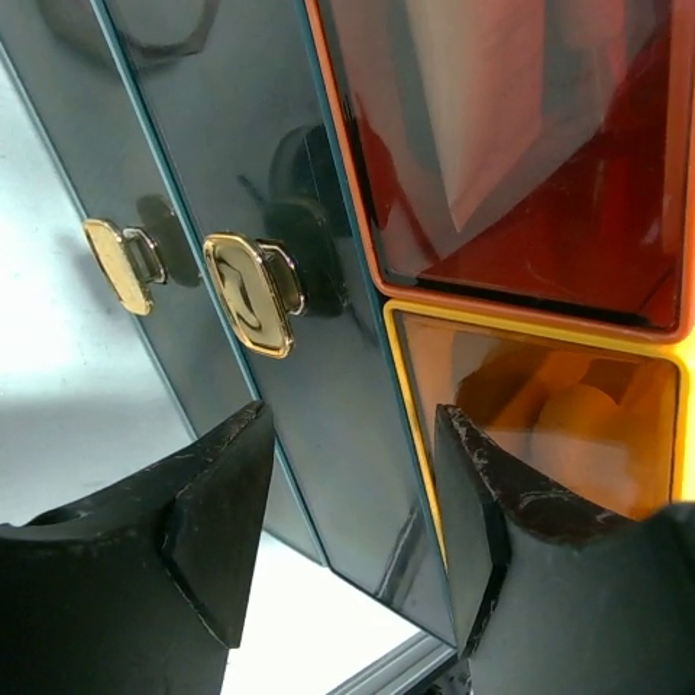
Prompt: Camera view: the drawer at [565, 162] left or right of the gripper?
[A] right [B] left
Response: [A] right

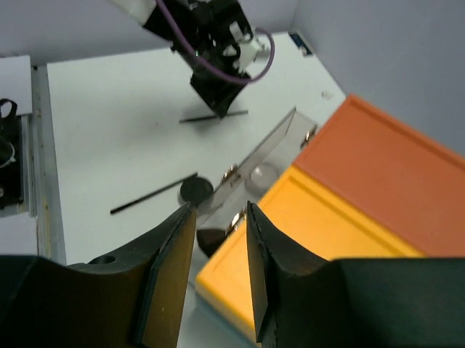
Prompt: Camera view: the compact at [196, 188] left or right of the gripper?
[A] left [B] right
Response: [A] left

